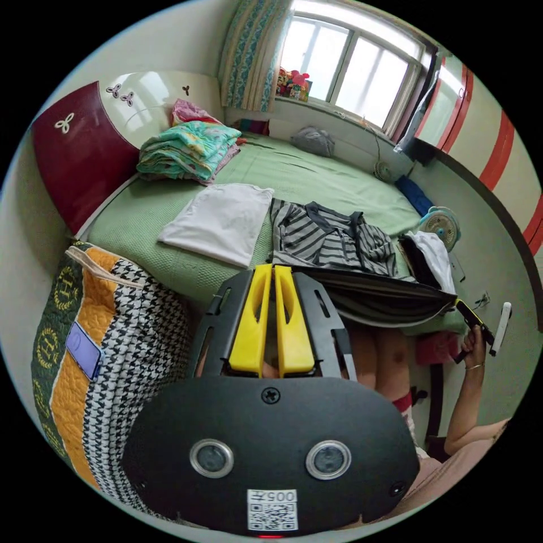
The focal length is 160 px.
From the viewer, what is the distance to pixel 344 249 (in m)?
0.52

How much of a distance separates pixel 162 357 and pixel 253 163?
40.63 inches

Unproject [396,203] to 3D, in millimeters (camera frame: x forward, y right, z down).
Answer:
(980, 998, -589)

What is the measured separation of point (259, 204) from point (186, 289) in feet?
1.22

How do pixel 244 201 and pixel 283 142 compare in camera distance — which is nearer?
pixel 244 201

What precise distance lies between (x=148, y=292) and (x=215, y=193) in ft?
1.34

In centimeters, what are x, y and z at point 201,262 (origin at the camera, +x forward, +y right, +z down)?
(39.5, -19.3, -3.6)

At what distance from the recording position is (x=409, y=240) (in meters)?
0.55

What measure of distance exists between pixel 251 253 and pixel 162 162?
1.846ft

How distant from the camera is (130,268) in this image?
33.3 centimetres

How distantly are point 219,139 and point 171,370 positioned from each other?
99.7 centimetres

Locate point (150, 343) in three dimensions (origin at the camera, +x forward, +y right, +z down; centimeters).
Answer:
(34.8, -35.3, 19.1)

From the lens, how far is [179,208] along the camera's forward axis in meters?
0.47

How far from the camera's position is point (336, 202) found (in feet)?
2.26

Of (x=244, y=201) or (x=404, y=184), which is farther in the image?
(x=404, y=184)

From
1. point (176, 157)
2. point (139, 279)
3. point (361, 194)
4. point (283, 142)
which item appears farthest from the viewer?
point (283, 142)

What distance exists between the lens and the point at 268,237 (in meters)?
0.49

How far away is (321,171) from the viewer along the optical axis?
91.0 cm

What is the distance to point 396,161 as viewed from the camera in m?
1.17

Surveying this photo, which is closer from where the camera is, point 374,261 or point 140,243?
point 140,243

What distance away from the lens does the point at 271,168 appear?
0.78 m

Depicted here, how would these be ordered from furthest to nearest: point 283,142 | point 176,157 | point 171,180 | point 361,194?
1. point 283,142
2. point 361,194
3. point 171,180
4. point 176,157

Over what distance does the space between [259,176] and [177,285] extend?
0.63m
